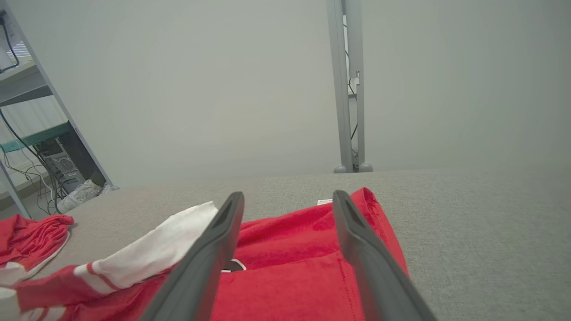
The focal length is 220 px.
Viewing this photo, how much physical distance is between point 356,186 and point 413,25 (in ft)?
1.384

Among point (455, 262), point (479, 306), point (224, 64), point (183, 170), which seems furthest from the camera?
point (183, 170)

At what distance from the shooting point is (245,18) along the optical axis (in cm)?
54.8

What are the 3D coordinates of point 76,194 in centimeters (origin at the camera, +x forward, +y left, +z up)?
(110.5, 108.6, -9.0)

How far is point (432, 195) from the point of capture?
288 mm

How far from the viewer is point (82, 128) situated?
0.816 m

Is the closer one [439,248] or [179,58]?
[439,248]

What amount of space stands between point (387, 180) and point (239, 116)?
0.483m

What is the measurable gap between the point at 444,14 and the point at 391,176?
0.401 m

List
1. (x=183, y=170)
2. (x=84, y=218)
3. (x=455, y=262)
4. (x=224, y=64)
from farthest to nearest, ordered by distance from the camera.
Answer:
(x=183, y=170), (x=224, y=64), (x=84, y=218), (x=455, y=262)

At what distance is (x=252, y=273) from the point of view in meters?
0.207

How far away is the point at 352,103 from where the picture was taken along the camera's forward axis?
1.982 ft

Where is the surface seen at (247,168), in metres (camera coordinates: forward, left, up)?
(0.758, 0.130, 0.032)

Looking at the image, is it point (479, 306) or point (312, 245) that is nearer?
point (479, 306)

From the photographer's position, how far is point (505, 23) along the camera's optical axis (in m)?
0.435

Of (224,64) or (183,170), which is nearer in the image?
(224,64)

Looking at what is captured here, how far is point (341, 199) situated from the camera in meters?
0.096

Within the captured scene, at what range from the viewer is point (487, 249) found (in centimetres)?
19.8

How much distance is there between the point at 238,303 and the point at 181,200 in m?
0.283

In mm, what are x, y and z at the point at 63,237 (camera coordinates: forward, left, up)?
(353, 372, -102)

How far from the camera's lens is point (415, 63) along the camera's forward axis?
1.697ft

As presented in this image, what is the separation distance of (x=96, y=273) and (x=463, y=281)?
320 mm

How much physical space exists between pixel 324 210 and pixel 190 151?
2.113 feet
